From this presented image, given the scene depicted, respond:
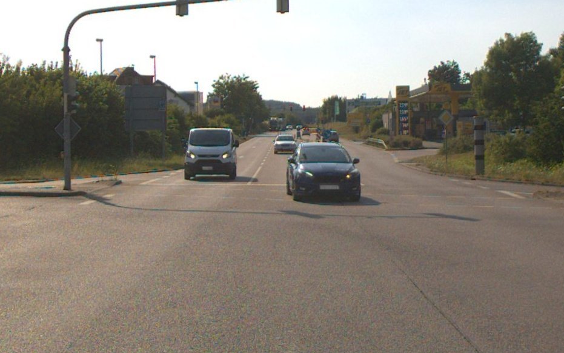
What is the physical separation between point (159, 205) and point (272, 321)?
1516cm

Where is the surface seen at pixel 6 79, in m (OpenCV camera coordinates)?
(-13.50, -4.53, 48.05)

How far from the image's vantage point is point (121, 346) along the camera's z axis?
765 centimetres

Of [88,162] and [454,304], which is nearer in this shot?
[454,304]

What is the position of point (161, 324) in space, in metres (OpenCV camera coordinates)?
(-1.03, 1.21, 8.47)

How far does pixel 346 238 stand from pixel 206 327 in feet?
26.7

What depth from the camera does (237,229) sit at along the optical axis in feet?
57.2

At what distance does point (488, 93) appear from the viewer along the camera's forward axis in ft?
225

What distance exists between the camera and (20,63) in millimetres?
49499

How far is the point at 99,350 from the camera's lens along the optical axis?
24.6ft

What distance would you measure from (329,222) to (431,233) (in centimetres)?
279

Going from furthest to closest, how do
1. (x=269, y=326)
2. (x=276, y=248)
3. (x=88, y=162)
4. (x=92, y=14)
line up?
(x=88, y=162), (x=92, y=14), (x=276, y=248), (x=269, y=326)

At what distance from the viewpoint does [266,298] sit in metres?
9.89

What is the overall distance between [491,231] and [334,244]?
3630 millimetres

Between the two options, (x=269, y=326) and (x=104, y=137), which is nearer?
(x=269, y=326)

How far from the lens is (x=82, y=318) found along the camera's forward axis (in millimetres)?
8763

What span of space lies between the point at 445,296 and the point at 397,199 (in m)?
16.4

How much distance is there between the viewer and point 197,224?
1857 cm

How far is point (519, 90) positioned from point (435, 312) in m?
61.1

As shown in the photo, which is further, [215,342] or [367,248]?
[367,248]

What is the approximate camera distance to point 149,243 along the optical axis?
49.3 feet

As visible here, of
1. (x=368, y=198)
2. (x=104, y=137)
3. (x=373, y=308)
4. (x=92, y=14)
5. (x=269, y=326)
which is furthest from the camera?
(x=104, y=137)

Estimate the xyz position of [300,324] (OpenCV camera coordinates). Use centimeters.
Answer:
(16, 122, 848)
